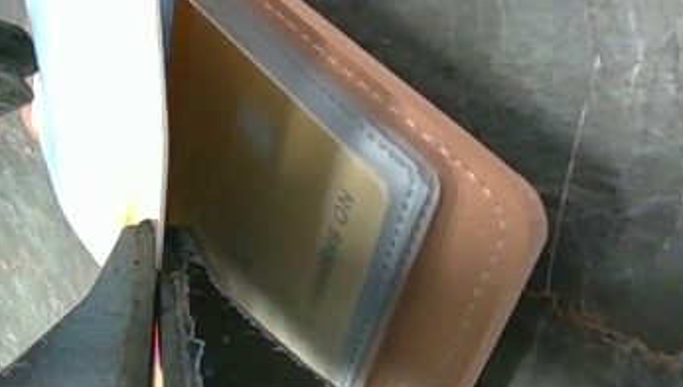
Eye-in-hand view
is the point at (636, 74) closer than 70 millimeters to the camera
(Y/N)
N

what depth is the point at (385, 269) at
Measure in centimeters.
12.1

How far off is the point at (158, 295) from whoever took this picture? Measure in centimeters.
10.9

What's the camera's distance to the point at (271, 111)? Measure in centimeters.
13.2

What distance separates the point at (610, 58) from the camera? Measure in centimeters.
9.6

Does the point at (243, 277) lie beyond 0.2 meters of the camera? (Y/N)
N

